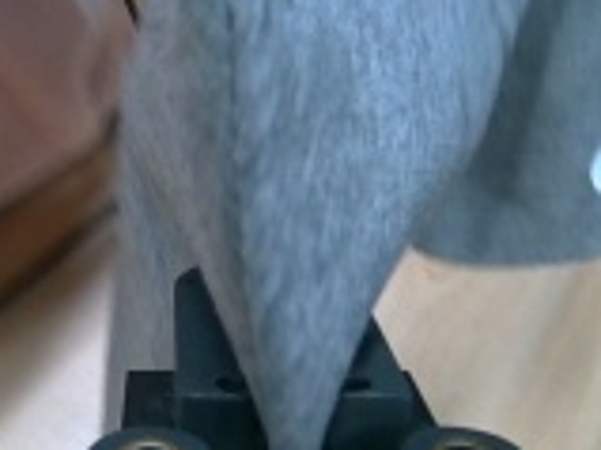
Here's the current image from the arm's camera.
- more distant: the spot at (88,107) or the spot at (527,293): The spot at (527,293)
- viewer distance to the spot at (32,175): 265 mm
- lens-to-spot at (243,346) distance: 90 mm
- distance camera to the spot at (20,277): 294 mm
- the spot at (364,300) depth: 93 mm
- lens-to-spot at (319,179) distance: 89 mm
